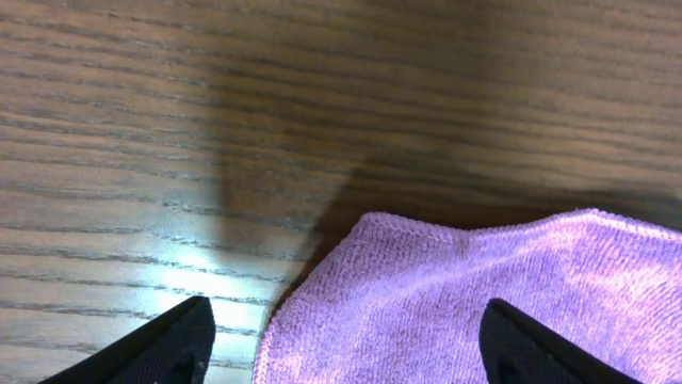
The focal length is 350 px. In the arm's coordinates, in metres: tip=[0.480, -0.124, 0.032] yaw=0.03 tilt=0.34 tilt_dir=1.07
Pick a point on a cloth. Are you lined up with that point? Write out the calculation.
Cloth: at (375, 324)
Where the gripper would land: (325, 269)
Gap right in the picture ~ 0.021 m
Gap up in the picture ~ -0.026 m
Picture right, in the arm's axes = (cos(yaw), sin(yaw)) = (cos(0.03), sin(0.03)) = (1.000, 0.030)
Picture up, in the arm's axes = (-sin(yaw), cos(yaw)) = (-0.030, 1.000)
Move = gap right * picture right + gap up * picture up = 0.021 * (1.000, 0.030) + (-0.026) * (-0.030, 1.000) = (0.022, -0.025) m
Target = tip + move = (0.480, -0.124) + (0.022, -0.025) = (0.502, -0.149) m
Length of the move = sqrt(0.022**2 + (-0.025)**2) = 0.033 m
Lined up (within 0.02 m)? 0.033 >= 0.02, so no
